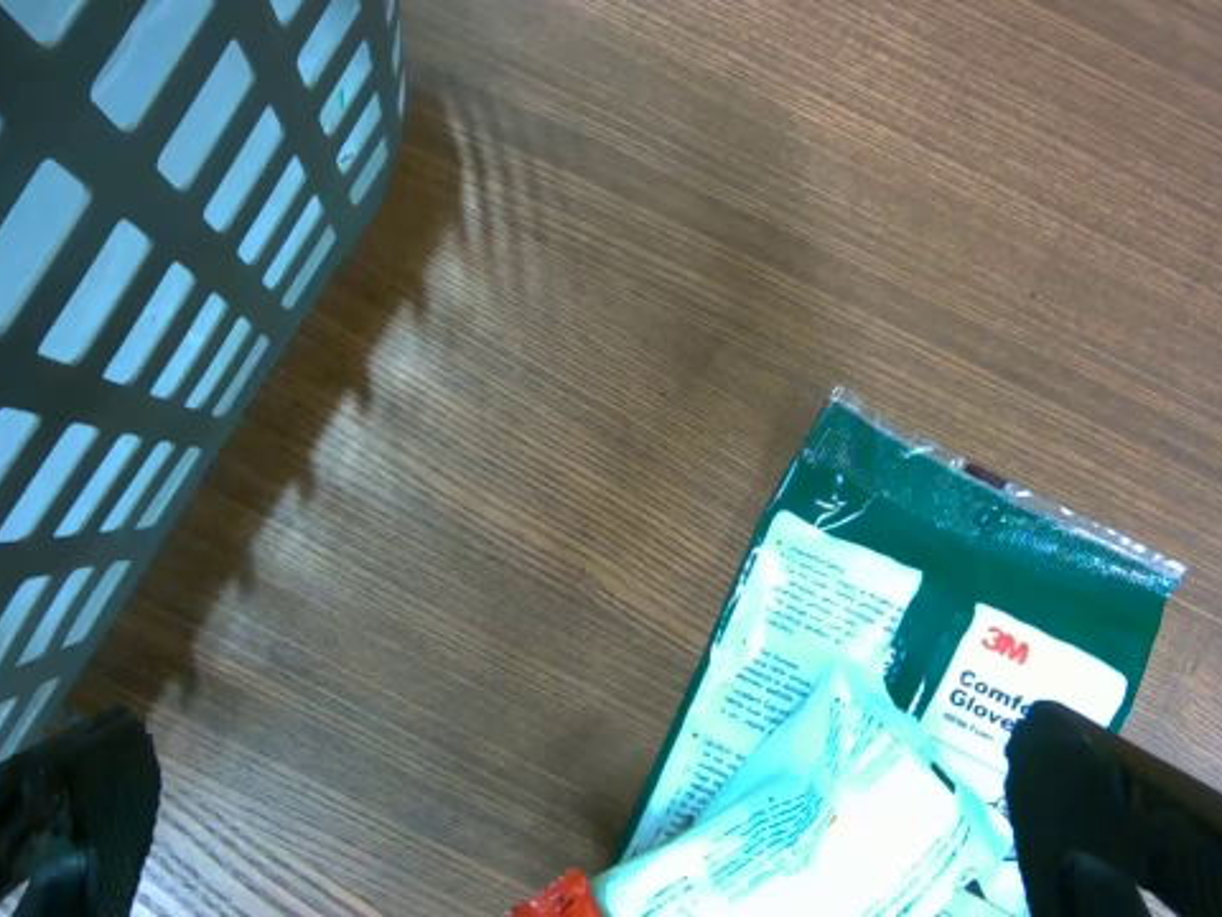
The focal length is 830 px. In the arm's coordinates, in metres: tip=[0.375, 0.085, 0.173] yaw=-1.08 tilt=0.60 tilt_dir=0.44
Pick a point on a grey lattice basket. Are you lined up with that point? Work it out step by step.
Grey lattice basket: at (80, 174)
Going straight down, the gripper lands at: (565, 637)
Error right in the image ≈ -0.074 m
Error up in the image ≈ 0.077 m
Image right, in the arm's axes = (cos(yaw), sin(yaw)) = (cos(-1.08), sin(-1.08)) = (0.471, -0.882)
Image up, in the arm's axes = (-sin(yaw), cos(yaw)) = (0.882, 0.471)
Move = error right · image right + error up · image up = -0.074 · (0.471, -0.882) + 0.077 · (0.882, 0.471) = (0.033, 0.102) m
New position = tip + move = (0.375, 0.085) + (0.033, 0.102) = (0.408, 0.187) m
Length of the move = √(0.033² + 0.102²) = 0.107 m
Lined up (within 0.02 m)? 0.107 ≥ 0.02, so no
